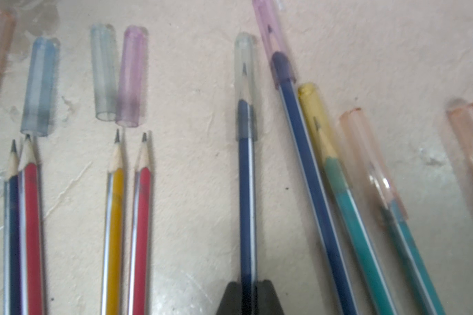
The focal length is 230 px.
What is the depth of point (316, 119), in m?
0.106
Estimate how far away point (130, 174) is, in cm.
11.2
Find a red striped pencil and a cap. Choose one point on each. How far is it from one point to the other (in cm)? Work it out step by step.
Red striped pencil: at (29, 176), depth ~ 11.1 cm
Cap: at (36, 118), depth ~ 11.5 cm
Offset in the image plane ~ 2.6 cm
Depth offset = 11.5 - 11.1 = 0.4 cm
Distance = sqrt(offset in the image plane**2 + depth offset**2) = sqrt(2.6**2 + 0.4**2) = 2.6 cm
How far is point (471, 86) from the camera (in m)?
0.106
